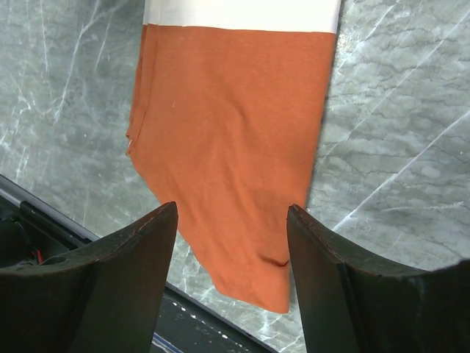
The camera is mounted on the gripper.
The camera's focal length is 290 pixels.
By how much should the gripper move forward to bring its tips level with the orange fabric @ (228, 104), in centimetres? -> That'd be 10.2 cm.
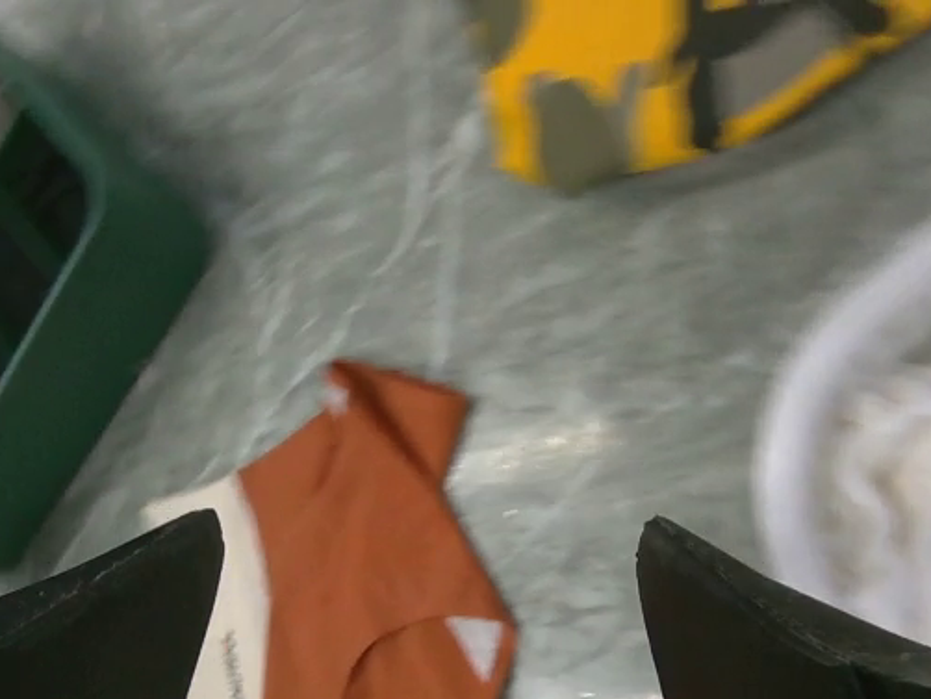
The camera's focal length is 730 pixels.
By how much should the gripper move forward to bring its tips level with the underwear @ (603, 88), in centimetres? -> That'd be 19.6 cm.
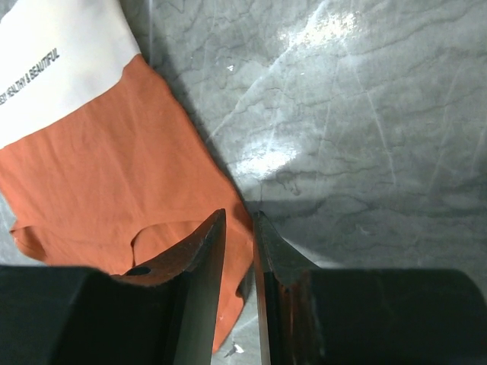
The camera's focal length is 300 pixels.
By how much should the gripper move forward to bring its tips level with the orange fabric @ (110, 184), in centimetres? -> That'd be 5.1 cm.
